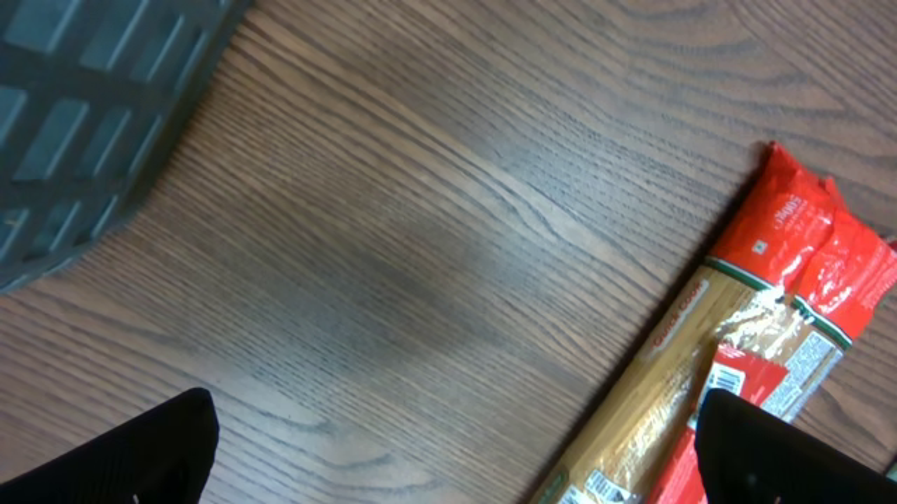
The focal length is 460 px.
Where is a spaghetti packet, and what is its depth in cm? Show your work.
Position in the image: (758, 336)
Endpoints: (657, 325), (795, 418)
Size in the image = sqrt((795 - 657)**2 + (418 - 325)**2) = 166 px
True size ~ 7.8 cm
Depth = focal length * true size / size in the image = 460 * 7.8 / 166 = 21.6 cm
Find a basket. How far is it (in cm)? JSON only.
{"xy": [84, 114], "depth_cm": 14.1}
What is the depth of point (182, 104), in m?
0.203
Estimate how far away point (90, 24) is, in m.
0.122
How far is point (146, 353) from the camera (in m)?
0.237
